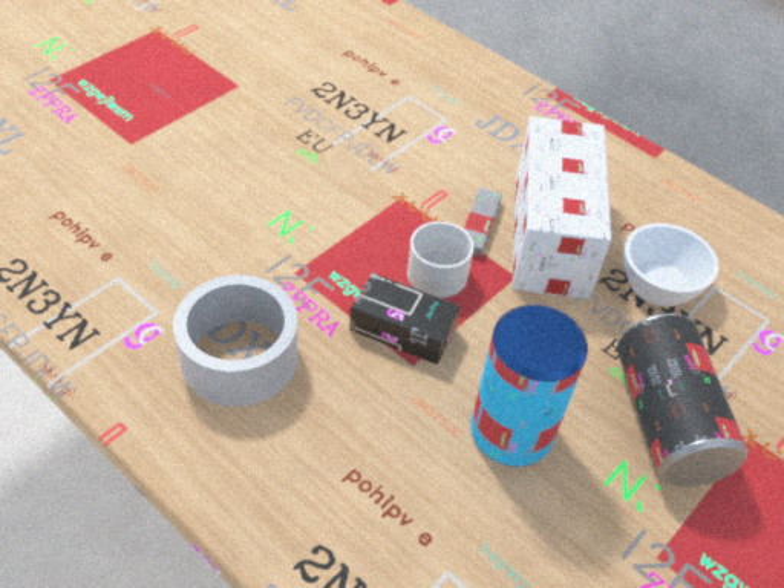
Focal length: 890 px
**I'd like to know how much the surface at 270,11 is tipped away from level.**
Roughly 0°

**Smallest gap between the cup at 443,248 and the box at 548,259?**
Roughly 4.0 cm

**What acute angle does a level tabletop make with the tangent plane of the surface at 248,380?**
Roughly 90°

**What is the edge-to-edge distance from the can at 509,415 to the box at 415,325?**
Roughly 5.1 cm

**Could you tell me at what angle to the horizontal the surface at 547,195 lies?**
Roughly 0°

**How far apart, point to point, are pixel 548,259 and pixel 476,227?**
Roughly 9.1 cm

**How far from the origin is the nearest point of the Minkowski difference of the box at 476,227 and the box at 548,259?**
Roughly 1.4 cm

